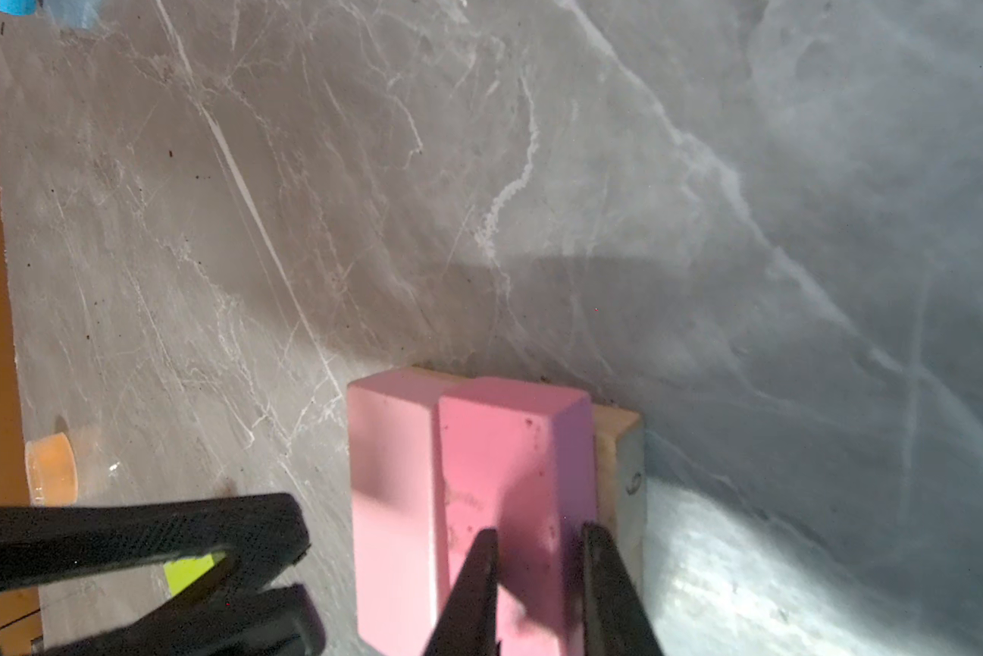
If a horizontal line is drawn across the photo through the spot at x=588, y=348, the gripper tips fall below it.
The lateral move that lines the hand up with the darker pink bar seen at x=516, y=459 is 0.3 centimeters left.
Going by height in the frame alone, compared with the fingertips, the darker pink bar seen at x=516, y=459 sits higher.
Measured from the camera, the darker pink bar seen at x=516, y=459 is 9.3 centimeters away.
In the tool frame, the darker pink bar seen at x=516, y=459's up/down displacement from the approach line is 1.6 centimeters up.
